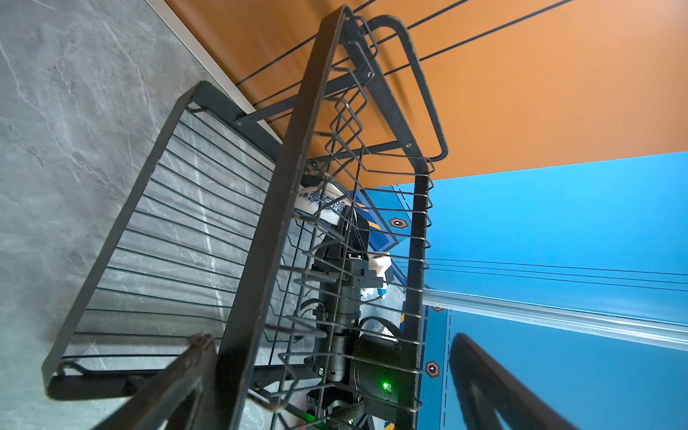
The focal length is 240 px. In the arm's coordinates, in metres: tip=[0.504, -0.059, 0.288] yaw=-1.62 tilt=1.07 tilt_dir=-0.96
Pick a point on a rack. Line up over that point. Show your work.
Rack: at (209, 239)
Going straight down, the gripper lands at: (115, 282)
Error right in the image ≈ 0.092 m
Error up in the image ≈ 0.041 m
Image right, in the arm's axes = (cos(yaw), sin(yaw)) = (cos(-1.62), sin(-1.62)) = (-0.049, -0.999)
Image up, in the arm's axes = (-sin(yaw), cos(yaw)) = (0.999, -0.049)
Move = error right × image right + error up × image up = 0.092 × (-0.049, -0.999) + 0.041 × (0.999, -0.049) = (0.036, -0.094) m
Goal = tip + move = (0.504, -0.059) + (0.036, -0.094) = (0.540, -0.153) m
Length of the move = √(0.036² + (-0.094)²) = 0.101 m
Already lined up (within 0.02 m)? 0.101 ≥ 0.02, so no
